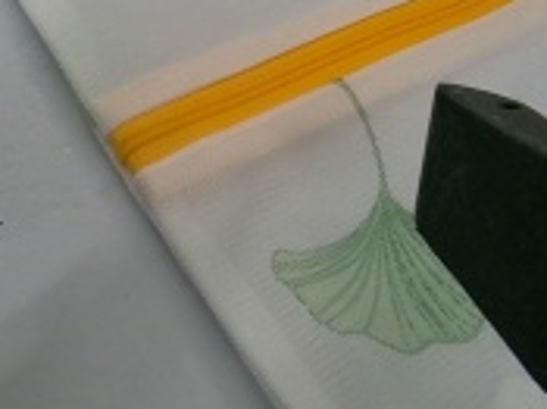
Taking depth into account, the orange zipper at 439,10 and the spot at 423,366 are 10 cm apart.
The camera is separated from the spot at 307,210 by 16 cm.
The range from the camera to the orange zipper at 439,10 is 19 cm.
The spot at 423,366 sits 15 cm from the camera.
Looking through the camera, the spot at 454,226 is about 11 cm away.
